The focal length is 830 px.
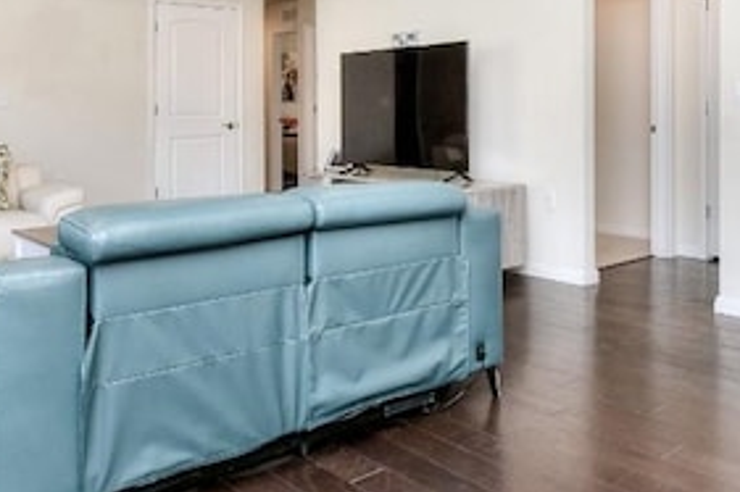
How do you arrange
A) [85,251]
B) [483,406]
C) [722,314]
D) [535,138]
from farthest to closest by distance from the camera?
1. [535,138]
2. [722,314]
3. [483,406]
4. [85,251]

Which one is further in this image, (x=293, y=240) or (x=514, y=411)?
(x=514, y=411)

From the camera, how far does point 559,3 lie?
16.2 ft

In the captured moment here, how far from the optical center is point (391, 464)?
2.79 meters

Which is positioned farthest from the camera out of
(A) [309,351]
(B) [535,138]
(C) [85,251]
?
(B) [535,138]

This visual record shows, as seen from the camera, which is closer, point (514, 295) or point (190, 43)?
point (514, 295)

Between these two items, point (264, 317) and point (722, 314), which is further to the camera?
point (722, 314)

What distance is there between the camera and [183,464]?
255 cm

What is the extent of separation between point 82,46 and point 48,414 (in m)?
5.61

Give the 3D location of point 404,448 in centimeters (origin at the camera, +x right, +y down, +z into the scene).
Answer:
(13, 66, 290)

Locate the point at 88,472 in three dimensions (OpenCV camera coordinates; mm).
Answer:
(-698, 563, 2387)

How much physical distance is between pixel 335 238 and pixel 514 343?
1597 millimetres

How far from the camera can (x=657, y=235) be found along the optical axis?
612 cm

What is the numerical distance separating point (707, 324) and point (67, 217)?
3103 mm

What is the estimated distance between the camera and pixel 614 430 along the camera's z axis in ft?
9.56

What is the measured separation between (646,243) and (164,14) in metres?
4.69

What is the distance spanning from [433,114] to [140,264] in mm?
3570

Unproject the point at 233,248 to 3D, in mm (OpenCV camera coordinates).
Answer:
(-377, -4, 2505)

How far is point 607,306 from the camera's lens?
4613mm

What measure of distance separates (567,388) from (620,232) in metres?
3.63

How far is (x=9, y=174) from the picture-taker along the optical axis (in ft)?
19.5

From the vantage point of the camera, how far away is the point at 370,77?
6.13 meters

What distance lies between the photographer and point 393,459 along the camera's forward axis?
2825 mm
